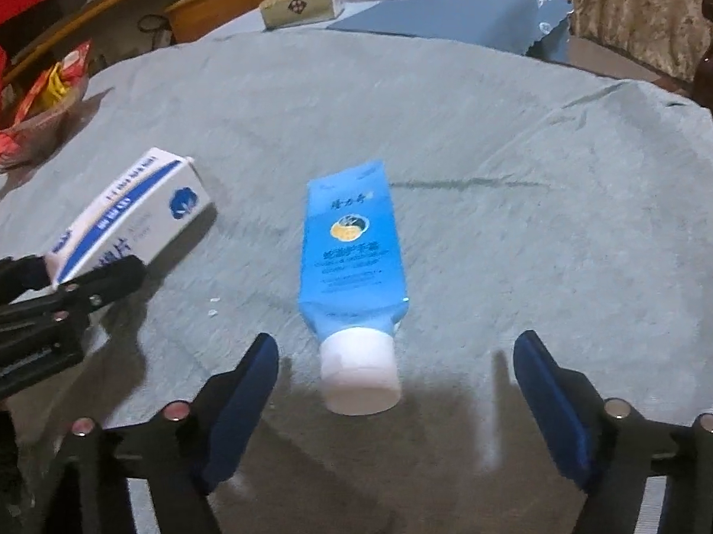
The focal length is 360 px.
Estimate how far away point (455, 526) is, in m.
0.09
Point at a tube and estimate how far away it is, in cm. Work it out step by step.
Position in the image: (351, 301)
Endpoints: (299, 300), (405, 282)
Span in pixels = √((405 − 299)² + (300 − 282)²) = 108 px
Real span ≈ 4.6 cm
Depth = focal length × real span ÷ span in pixels = 360 × 4.6 ÷ 108 = 15.3 cm
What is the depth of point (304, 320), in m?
0.15
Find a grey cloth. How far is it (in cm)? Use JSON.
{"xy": [571, 205], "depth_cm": 17.7}
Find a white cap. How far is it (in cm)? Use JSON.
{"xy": [358, 357], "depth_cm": 11.6}
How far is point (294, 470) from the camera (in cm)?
11.1
